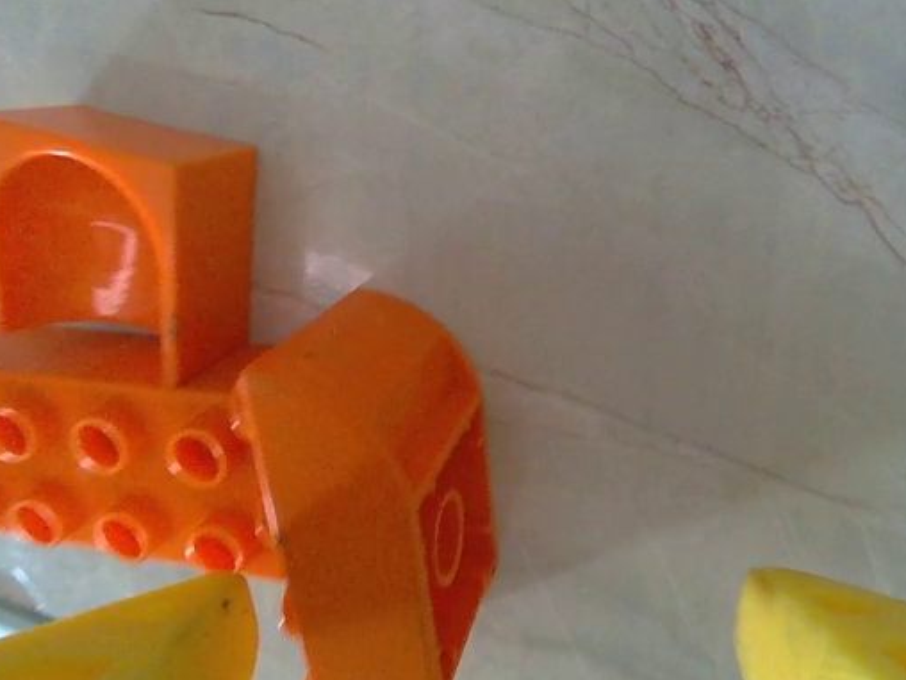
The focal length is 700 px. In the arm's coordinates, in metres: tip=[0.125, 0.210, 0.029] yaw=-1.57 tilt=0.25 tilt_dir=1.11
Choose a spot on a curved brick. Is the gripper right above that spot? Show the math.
Curved brick: at (375, 502)
Spot straight below the gripper: (523, 514)
Error right in the image ≈ -0.012 m
Error up in the image ≈ 0.020 m
Image right, in the arm's axes = (cos(yaw), sin(yaw)) = (cos(-1.57), sin(-1.57)) = (0.001, -1.000)
Image up, in the arm's axes = (-sin(yaw), cos(yaw)) = (1.000, 0.001)
Move = error right × image right + error up × image up = -0.012 × (0.001, -1.000) + 0.020 × (1.000, 0.001) = (0.020, 0.012) m
Goal = tip + move = (0.125, 0.210) + (0.020, 0.012) = (0.145, 0.222) m
Length of the move = √(0.020² + 0.012²) = 0.023 m
Lined up (within 0.02 m)? 0.023 ≥ 0.02, so no
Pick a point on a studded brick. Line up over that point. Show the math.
Studded brick: at (81, 475)
Spot straight below the gripper: (523, 514)
Error right in the image ≈ -0.066 m
Error up in the image ≈ 0.010 m
Image right, in the arm's axes = (cos(yaw), sin(yaw)) = (cos(-1.57), sin(-1.57)) = (0.001, -1.000)
Image up, in the arm's axes = (-sin(yaw), cos(yaw)) = (1.000, 0.001)
Move = error right × image right + error up × image up = -0.066 × (0.001, -1.000) + 0.010 × (1.000, 0.001) = (0.010, 0.066) m
Goal = tip + move = (0.125, 0.210) + (0.010, 0.066) = (0.135, 0.276) m
Length of the move = √(0.010² + 0.066²) = 0.067 m
Lined up to begin with (within 0.02 m)? 0.067 ≥ 0.02, so no
